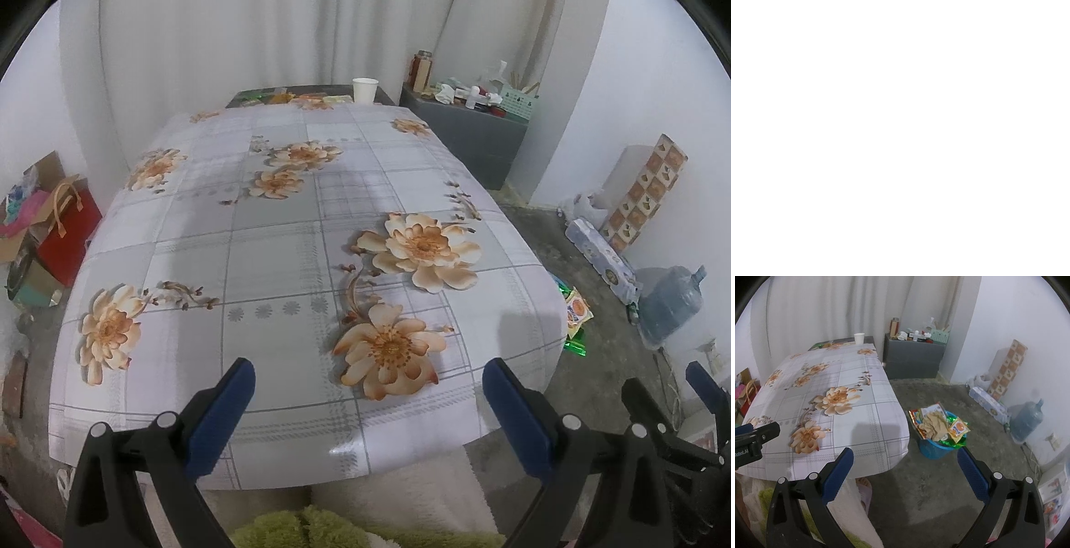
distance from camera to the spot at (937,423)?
0.563 m.
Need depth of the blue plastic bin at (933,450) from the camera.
0.641 m.
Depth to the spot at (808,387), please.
0.313 m.
